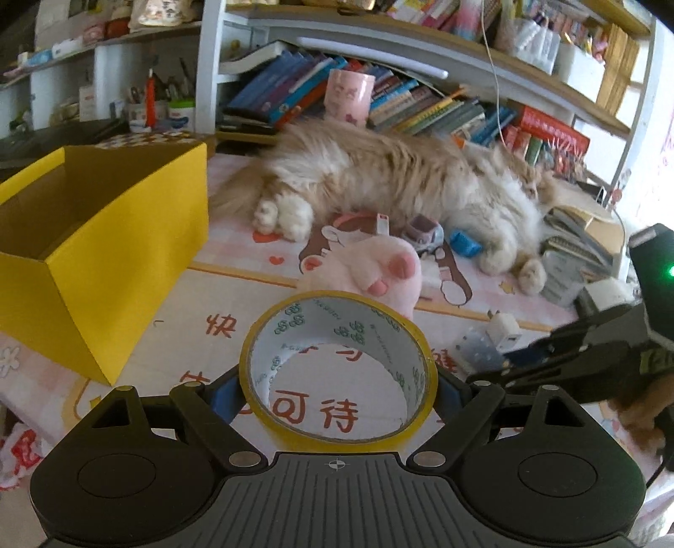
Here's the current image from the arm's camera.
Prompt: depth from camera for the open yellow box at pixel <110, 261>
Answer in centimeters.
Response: 16.7 centimeters

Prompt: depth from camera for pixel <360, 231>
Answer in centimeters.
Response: 40.8 centimeters

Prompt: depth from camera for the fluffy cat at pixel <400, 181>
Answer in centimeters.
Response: 40.8 centimeters

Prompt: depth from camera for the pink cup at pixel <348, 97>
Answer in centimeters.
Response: 49.4 centimeters

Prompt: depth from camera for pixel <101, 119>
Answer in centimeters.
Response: 55.3 centimeters

